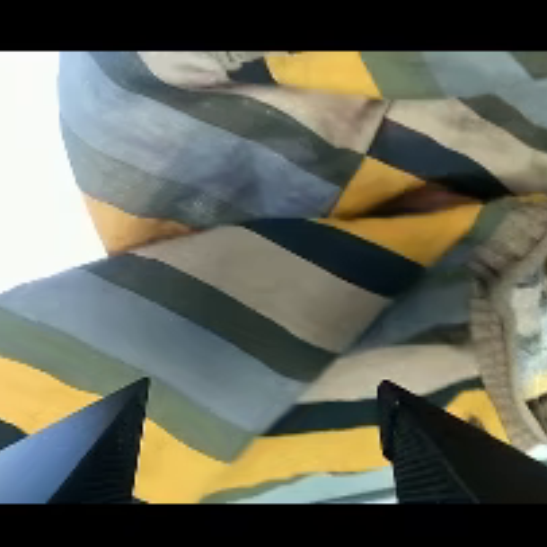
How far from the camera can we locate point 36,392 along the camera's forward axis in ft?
0.714

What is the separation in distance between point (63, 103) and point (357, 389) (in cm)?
14.4

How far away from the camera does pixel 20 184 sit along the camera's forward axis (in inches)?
8.51

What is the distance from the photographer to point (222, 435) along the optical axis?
8.80 inches

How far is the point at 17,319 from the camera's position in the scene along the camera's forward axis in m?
0.210

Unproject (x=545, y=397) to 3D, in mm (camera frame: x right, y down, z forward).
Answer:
(148, 68, 356)

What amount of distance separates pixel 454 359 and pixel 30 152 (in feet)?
0.562

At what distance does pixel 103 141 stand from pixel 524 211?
136mm

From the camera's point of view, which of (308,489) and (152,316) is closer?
(152,316)

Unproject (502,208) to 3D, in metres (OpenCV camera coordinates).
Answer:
(0.072, -0.020, 0.205)

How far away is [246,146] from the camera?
0.709ft

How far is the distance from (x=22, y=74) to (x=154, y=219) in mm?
61

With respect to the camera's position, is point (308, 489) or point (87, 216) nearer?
point (87, 216)

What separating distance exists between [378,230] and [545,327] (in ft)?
0.447

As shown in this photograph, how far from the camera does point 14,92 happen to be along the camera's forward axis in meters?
0.203

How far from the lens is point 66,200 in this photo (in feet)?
0.732

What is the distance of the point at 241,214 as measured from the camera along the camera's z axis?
0.224 m

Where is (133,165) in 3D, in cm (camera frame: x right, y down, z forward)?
(-4.6, -3.5, 21.2)

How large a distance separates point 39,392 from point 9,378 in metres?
0.011

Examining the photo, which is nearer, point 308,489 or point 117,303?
point 117,303

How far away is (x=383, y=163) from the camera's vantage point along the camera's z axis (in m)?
0.219
